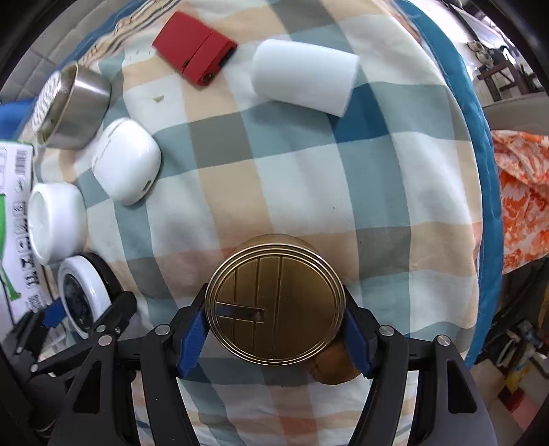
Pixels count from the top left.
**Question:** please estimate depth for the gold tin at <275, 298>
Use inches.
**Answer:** Measured from the camera, the gold tin at <275, 298> is 3.7 in away.

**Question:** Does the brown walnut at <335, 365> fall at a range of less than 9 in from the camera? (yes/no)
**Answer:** yes

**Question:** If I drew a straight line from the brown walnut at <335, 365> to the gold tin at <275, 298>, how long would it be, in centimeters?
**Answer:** The distance of the brown walnut at <335, 365> from the gold tin at <275, 298> is about 5.1 cm.

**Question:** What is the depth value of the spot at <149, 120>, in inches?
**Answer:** The estimated depth of the spot at <149, 120> from the camera is 4.3 in.

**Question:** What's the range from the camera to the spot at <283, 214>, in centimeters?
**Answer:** The depth of the spot at <283, 214> is 11.0 cm.

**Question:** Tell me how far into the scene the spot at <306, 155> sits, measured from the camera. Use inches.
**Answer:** The camera sees the spot at <306, 155> at a depth of 4.1 in.

